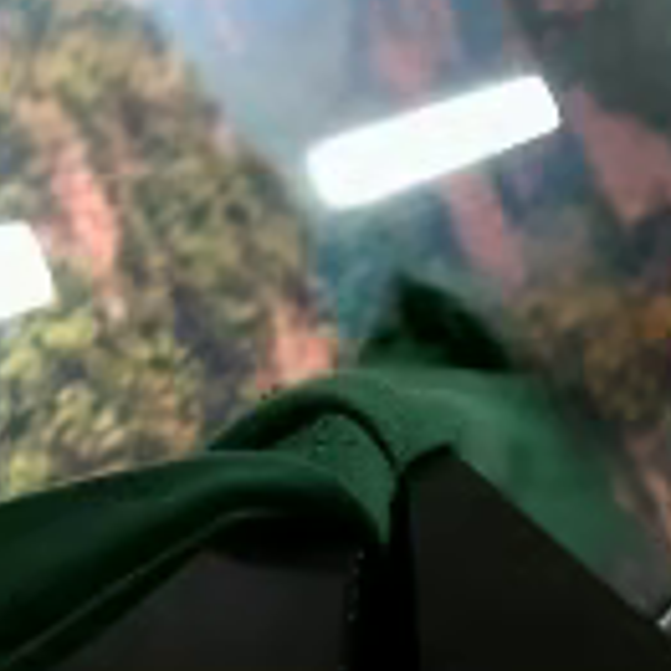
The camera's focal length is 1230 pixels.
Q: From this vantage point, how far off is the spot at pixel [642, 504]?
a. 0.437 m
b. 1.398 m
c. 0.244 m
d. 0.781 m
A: d. 0.781 m
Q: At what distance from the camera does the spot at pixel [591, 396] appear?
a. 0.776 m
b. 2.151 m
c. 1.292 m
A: a. 0.776 m
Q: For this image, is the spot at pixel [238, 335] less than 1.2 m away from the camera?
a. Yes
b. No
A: a. Yes
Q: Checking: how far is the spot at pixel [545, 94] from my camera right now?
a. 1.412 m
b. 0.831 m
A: b. 0.831 m
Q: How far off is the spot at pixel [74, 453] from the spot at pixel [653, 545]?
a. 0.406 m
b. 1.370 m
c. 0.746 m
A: a. 0.406 m
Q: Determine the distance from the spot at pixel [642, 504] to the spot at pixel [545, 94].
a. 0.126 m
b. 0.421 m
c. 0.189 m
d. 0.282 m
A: d. 0.282 m
